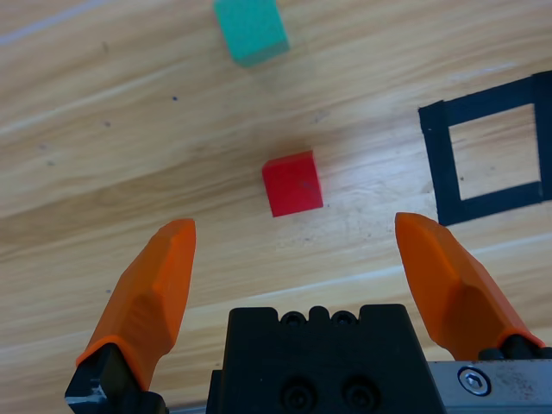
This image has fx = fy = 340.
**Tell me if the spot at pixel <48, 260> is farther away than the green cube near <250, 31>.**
Yes

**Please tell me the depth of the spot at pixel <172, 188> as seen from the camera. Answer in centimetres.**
Roughly 30.9 centimetres from the viewpoint.

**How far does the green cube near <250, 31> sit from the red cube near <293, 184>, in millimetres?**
Roughly 109 millimetres in a straight line.

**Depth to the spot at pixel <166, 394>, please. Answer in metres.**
It's roughly 0.376 metres from the lens.

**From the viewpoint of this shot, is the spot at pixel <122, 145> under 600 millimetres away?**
Yes

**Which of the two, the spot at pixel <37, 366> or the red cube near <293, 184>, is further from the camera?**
Farther: the spot at pixel <37, 366>

